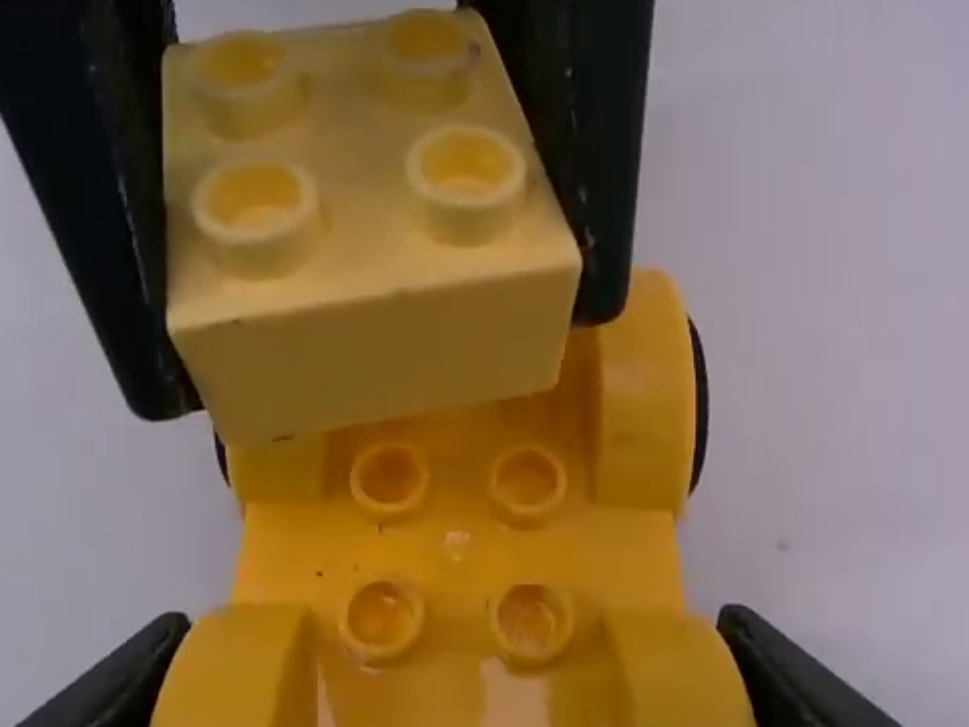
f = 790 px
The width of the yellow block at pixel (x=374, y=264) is 3.1 cm.
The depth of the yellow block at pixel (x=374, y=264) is 6.1 cm.
